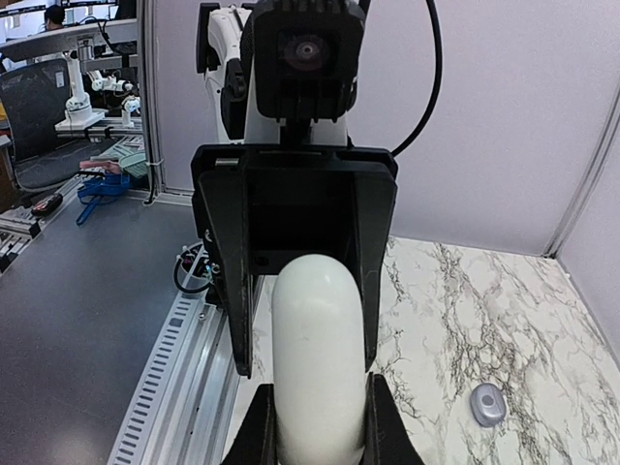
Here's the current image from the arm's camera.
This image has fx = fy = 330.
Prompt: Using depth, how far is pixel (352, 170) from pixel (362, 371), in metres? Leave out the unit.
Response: 0.092

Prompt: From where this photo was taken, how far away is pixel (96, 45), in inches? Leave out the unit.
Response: 24.5

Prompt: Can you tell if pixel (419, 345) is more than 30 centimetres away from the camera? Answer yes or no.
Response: Yes.

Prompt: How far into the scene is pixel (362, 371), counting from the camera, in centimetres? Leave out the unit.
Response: 7.8

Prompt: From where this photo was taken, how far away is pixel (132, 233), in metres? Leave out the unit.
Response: 0.598

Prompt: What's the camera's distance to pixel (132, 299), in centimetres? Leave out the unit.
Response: 47.1

